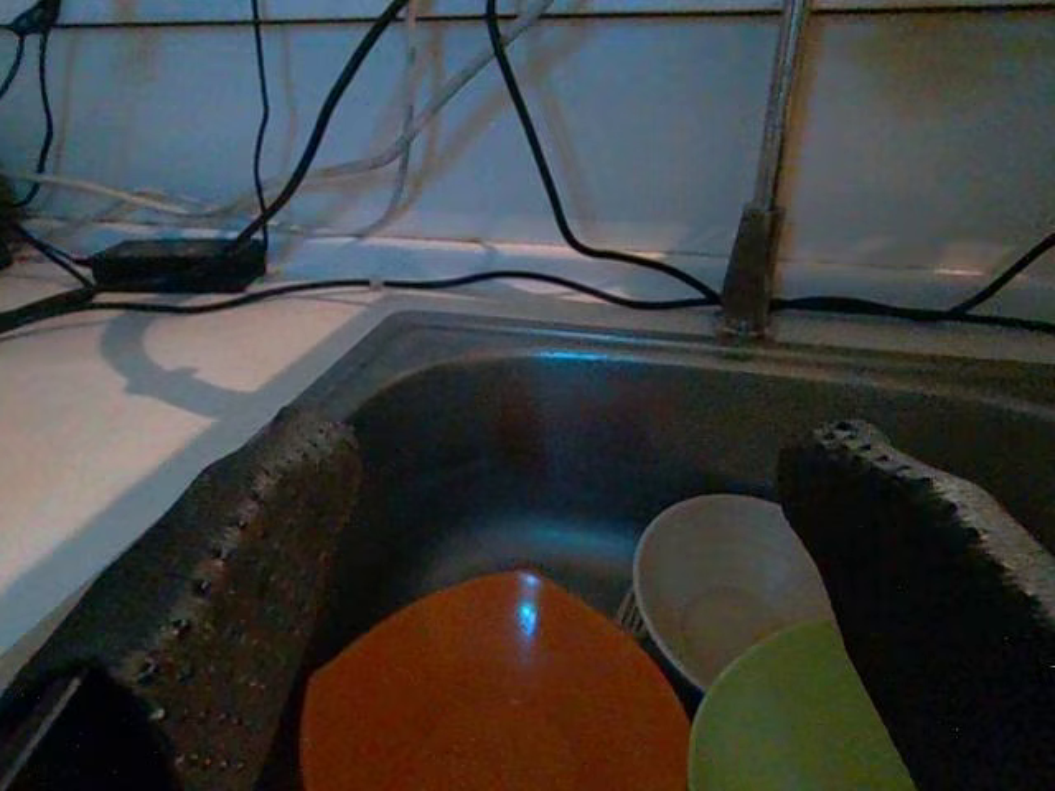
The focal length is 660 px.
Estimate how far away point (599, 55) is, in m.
0.452
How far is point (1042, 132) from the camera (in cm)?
41.5
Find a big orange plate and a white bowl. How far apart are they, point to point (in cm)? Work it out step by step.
Big orange plate: at (497, 684), depth ~ 37.9 cm
White bowl: at (727, 575), depth ~ 42.8 cm
Offset in the image plane ~ 15.6 cm
Depth offset = 42.8 - 37.9 = 4.9 cm
Total distance = sqrt(offset in the image plane**2 + depth offset**2) = sqrt(15.6**2 + 4.9**2) = 16.4 cm
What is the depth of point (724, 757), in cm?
31.9
